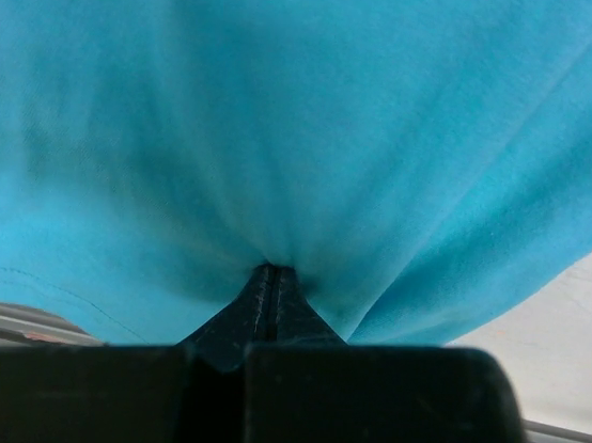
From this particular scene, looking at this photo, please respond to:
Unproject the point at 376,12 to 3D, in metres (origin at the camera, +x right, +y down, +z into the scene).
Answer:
(0.018, -0.047, 0.094)

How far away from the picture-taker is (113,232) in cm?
13.6

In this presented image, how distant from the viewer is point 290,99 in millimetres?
107

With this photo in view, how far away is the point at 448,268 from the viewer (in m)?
0.130

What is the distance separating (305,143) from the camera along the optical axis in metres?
0.113

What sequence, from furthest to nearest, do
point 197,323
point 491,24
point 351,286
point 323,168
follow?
point 197,323
point 351,286
point 323,168
point 491,24

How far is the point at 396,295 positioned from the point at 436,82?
0.069 metres

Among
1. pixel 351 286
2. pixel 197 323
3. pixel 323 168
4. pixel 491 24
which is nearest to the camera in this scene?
pixel 491 24

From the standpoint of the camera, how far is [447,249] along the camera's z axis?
0.128 metres

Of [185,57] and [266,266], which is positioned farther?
[266,266]

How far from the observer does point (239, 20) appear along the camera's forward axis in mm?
97

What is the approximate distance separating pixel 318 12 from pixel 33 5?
68 mm

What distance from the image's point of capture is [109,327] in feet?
0.564

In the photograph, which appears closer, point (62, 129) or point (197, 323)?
point (62, 129)

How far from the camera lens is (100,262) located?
0.145 metres

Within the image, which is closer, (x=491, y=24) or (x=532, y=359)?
(x=491, y=24)

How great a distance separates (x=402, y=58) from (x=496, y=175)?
4.2 centimetres

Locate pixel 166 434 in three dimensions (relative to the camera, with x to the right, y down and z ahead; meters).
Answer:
(-0.011, 0.018, 0.035)

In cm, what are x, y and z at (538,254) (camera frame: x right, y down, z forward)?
(7.2, 1.0, 12.4)

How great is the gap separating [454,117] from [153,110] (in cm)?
7.9

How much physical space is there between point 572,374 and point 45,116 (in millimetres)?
221

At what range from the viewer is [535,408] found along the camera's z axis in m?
0.198

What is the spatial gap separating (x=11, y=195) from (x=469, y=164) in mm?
138
